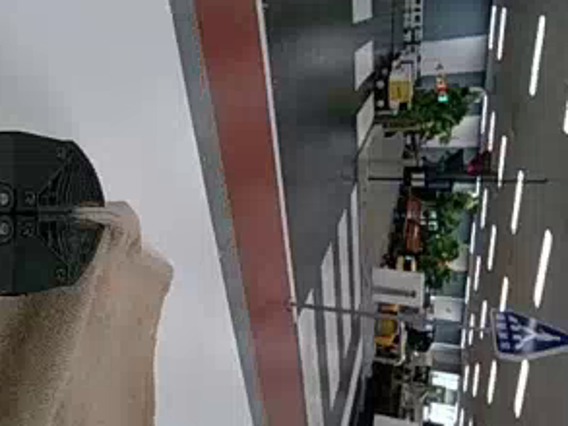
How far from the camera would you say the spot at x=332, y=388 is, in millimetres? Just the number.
5591
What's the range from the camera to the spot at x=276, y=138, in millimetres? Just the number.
3238
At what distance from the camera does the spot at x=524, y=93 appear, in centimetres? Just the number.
849.4
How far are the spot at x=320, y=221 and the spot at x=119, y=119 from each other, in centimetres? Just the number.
431.3
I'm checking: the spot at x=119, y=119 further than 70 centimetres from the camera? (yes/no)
No.
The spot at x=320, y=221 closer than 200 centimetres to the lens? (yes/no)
No.
